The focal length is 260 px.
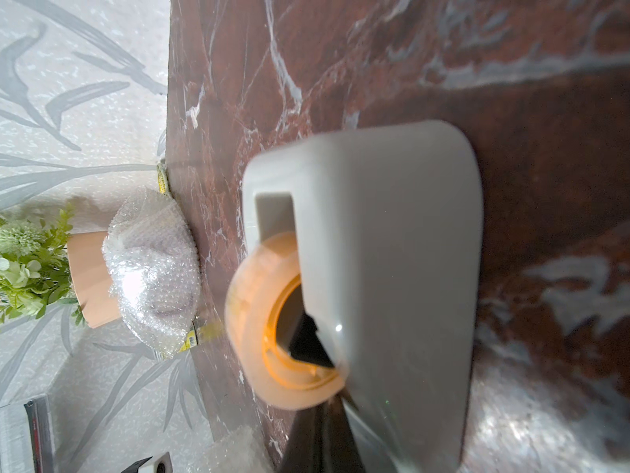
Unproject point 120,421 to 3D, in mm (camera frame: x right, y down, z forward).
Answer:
(-525, 466, 717)

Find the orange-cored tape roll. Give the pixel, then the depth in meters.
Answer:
[252,328], 0.065 meters

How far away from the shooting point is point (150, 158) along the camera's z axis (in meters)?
0.539

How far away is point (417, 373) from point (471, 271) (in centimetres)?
3.0

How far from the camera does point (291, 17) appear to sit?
0.126m

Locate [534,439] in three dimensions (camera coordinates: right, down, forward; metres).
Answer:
(0.062, 0.054, 0.074)

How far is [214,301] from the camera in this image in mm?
386

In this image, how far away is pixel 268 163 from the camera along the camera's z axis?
70 millimetres

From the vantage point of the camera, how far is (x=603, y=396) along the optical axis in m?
0.061

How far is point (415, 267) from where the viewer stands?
0.204ft

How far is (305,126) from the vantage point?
133 millimetres

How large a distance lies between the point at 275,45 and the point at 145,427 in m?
0.951

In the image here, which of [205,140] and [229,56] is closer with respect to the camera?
[229,56]

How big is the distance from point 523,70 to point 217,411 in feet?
2.256

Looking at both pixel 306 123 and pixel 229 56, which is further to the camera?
pixel 229 56

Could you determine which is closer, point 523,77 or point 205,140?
point 523,77

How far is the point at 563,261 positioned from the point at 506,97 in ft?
0.128

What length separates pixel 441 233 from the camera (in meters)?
0.065
